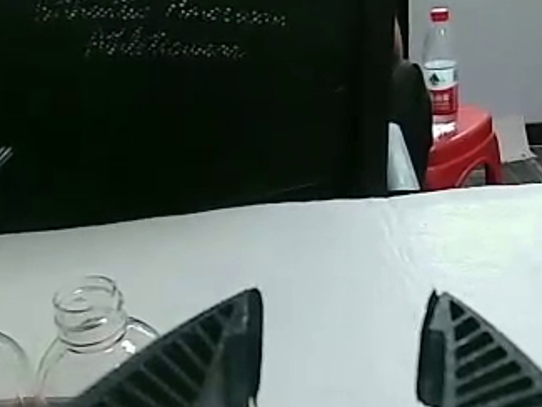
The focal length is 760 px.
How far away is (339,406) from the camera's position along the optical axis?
1.168ft

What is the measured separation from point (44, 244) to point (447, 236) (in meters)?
0.27

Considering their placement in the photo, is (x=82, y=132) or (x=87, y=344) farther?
(x=82, y=132)

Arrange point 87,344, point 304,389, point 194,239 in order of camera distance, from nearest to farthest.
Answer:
point 87,344, point 304,389, point 194,239

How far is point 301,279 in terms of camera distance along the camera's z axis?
1.480 feet

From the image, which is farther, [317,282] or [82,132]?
[82,132]

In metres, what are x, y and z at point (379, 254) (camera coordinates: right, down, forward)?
(0.067, 0.032, 0.468)

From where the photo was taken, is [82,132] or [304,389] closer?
[304,389]

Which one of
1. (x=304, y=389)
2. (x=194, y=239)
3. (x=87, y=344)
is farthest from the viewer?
(x=194, y=239)

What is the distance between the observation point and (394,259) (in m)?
0.46

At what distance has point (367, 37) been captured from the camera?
57.9cm

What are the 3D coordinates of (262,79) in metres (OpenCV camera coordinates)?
(-0.007, -0.099, 0.597)

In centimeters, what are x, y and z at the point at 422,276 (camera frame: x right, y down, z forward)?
(8.9, 4.2, 44.2)

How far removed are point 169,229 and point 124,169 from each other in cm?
13.7

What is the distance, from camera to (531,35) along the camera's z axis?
2044mm

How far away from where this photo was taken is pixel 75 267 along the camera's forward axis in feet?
1.61

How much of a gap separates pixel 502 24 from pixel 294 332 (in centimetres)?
181.8

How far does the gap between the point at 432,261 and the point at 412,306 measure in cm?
5.0

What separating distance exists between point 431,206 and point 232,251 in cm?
14.1

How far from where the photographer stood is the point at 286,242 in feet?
1.61

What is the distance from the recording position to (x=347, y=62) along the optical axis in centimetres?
59.1

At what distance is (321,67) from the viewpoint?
1.951 ft

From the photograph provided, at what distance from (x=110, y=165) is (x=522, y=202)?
33.4 cm
